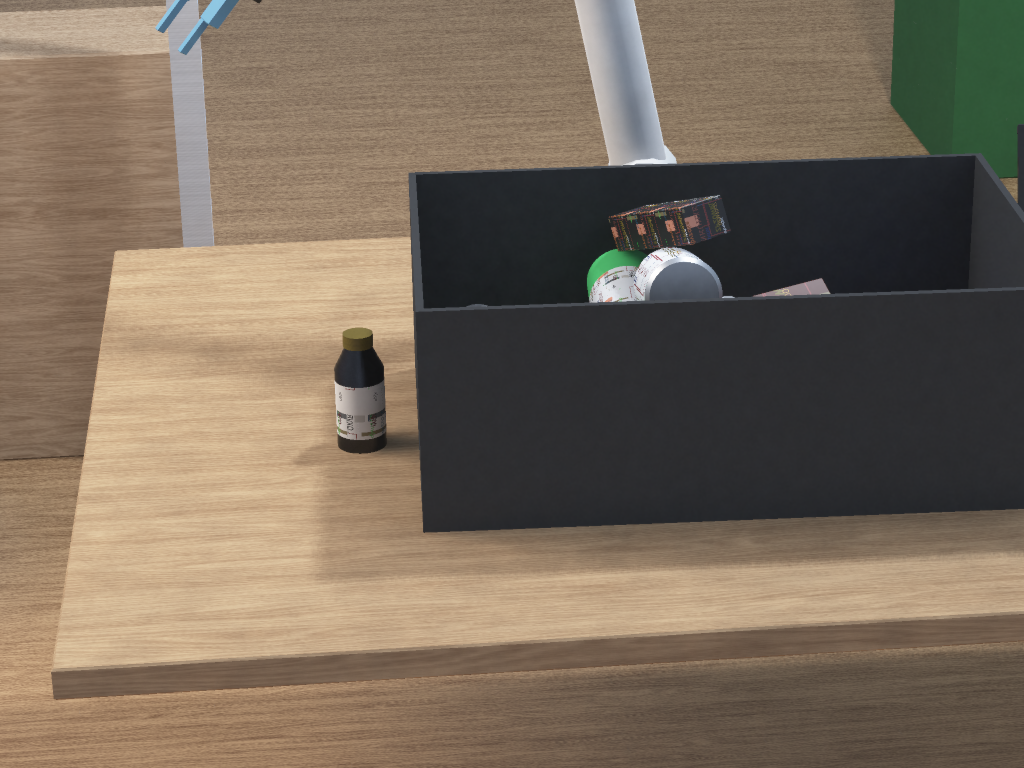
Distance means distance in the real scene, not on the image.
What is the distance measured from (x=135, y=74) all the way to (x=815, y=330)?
69.68 inches

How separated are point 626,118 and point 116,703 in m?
1.110

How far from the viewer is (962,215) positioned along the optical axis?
271.0cm

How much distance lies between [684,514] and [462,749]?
0.924m

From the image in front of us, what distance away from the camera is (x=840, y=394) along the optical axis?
235.2cm

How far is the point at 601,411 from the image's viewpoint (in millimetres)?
2346

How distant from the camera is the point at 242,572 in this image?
231.6 cm

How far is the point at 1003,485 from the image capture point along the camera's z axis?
2397 millimetres

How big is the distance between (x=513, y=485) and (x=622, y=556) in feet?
0.405

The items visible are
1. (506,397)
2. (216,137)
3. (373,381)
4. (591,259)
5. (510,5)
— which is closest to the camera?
(506,397)

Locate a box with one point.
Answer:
(670, 224)

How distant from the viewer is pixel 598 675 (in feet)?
11.118

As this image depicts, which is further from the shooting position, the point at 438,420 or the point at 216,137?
the point at 216,137

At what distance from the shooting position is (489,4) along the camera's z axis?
21.739 ft

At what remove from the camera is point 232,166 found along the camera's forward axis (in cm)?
541.9

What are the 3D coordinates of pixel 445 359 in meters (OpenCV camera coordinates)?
(-0.060, -0.022, 2.318)

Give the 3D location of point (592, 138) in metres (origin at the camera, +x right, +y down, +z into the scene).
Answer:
(0.174, -0.531, 5.554)

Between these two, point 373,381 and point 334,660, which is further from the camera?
point 373,381
